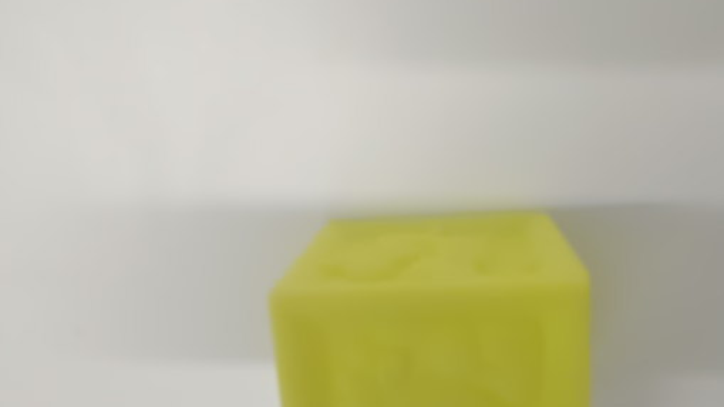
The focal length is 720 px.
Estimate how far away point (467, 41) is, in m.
0.157
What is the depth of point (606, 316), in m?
0.175
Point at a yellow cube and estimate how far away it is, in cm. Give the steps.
Position in the image: (433, 333)
Edges: (282, 389), (588, 382)
Span in the image = √((588 − 282)² + (389 − 382)²) = 306 px
True span ≈ 5.5 cm
Depth = focal length × true span / span in the image = 720 × 5.5 / 306 = 12.9 cm
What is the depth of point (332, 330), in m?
0.125
